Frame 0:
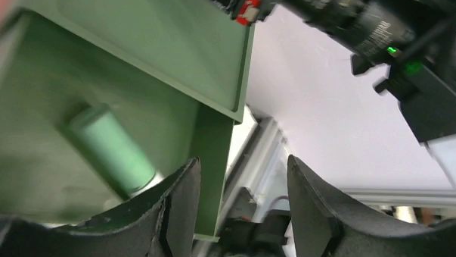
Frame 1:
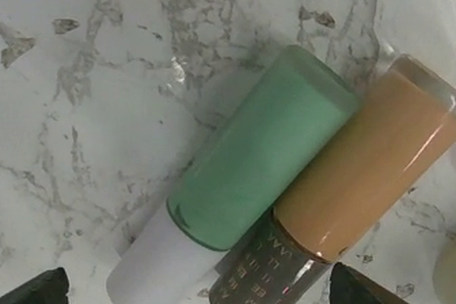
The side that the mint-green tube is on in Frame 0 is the left.
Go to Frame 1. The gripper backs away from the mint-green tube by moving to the left.
